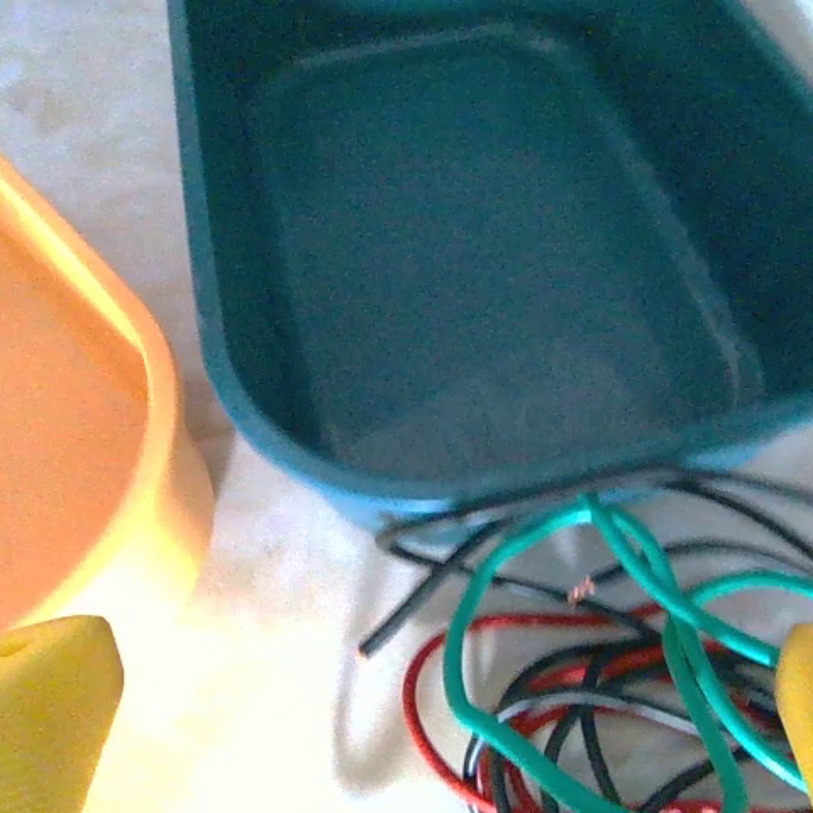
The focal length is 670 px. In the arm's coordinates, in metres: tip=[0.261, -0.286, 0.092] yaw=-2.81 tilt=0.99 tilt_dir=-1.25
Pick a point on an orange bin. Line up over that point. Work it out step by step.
Orange bin: at (63, 490)
Going straight down, the gripper lands at: (437, 717)
Gap right in the picture ≈ -0.108 m
Gap up in the picture ≈ 0.058 m
Picture right, in the arm's axes = (cos(yaw), sin(yaw)) = (cos(-2.81), sin(-2.81)) = (-0.946, -0.326)
Picture up, in the arm's axes = (-sin(yaw), cos(yaw)) = (0.326, -0.946)
Move = gap right · picture right + gap up · picture up = -0.108 · (-0.946, -0.326) + 0.058 · (0.326, -0.946) = (0.121, -0.020) m
New position = tip + move = (0.261, -0.286) + (0.121, -0.020) = (0.382, -0.306) m
Distance to move = √(0.121² + (-0.020)²) = 0.123 m
Already lined up (within 0.02 m)? 0.123 ≥ 0.02, so no
